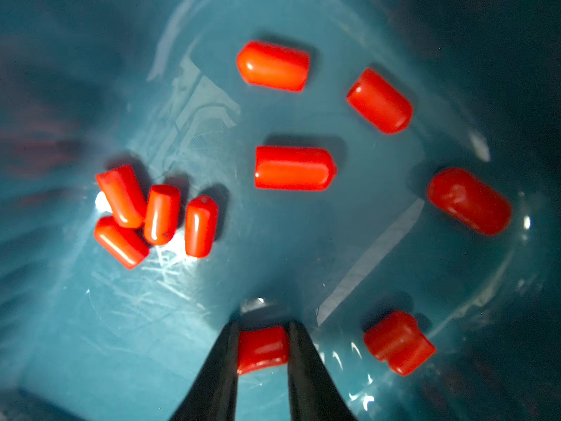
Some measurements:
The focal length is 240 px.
(1) Along the camera's optical axis, how much farther is the spot at pixel x=399, y=305 than the spot at pixel x=139, y=90 (cm)?
Solution: 3.0
(2) Along the camera's optical axis, how much farther is the spot at pixel x=123, y=365 than the spot at pixel x=170, y=210 (cm)?
Solution: 2.5
(3) how far away is the spot at pixel x=142, y=287 from the camera in this shot
Give it in cm.
Solution: 8.6
(4) Not the pixel distance, the real one: how far is the spot at pixel x=241, y=196 from the spot at pixel x=142, y=287 (cm)?
Solution: 5.1
(5) Any idea how far the spot at pixel x=139, y=90 is from the spot at pixel x=399, y=305 (cm)?
Solution: 11.3
(6) I want to know how far the spot at pixel x=239, y=192 is from the camera. Give it in cm.
Solution: 7.7
(7) Please give distance of the spot at pixel x=170, y=210 from the spot at pixel x=239, y=192. Give it in cm.
Solution: 2.3
(8) the depth at the spot at pixel x=241, y=196 (cm)?
Solution: 7.8
